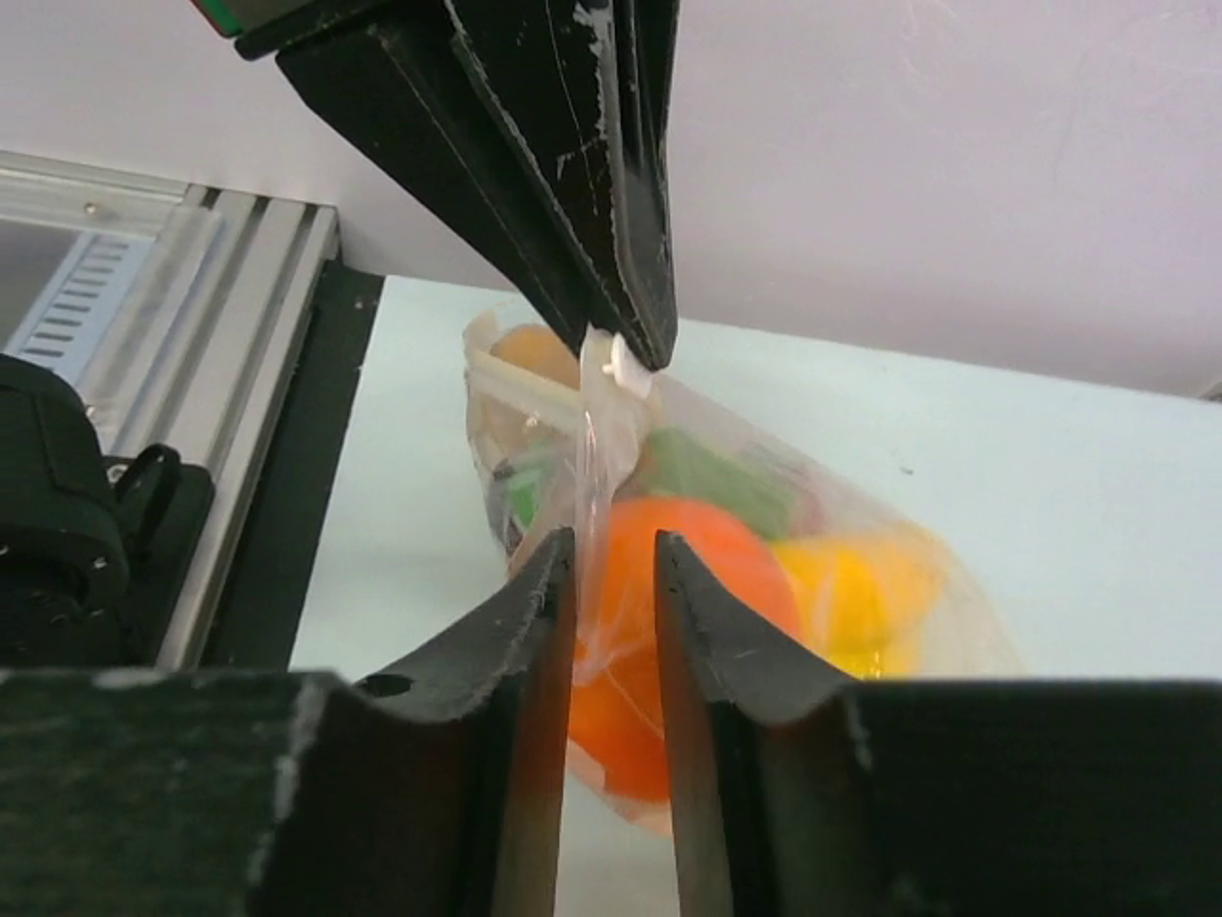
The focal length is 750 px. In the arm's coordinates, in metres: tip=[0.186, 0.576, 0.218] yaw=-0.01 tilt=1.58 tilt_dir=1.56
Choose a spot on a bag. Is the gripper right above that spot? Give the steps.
Bag: at (596, 447)
Going straight down, the gripper lands at: (601, 578)
Gap right in the picture ≈ -0.005 m
Gap up in the picture ≈ 0.017 m
Picture right, in the arm's axes = (cos(yaw), sin(yaw)) = (cos(-0.01), sin(-0.01)) = (1.000, -0.010)
Picture up, in the arm's axes = (-sin(yaw), cos(yaw)) = (0.010, 1.000)
Move = gap right × picture right + gap up × picture up = -0.005 × (1.000, -0.010) + 0.017 × (0.010, 1.000) = (-0.005, 0.017) m
Goal = tip + move = (0.186, 0.576) + (-0.005, 0.017) = (0.181, 0.593) m
Length of the move = √((-0.005)² + 0.017²) = 0.018 m
Lined up (within 0.02 m)? 0.018 < 0.02, so yes
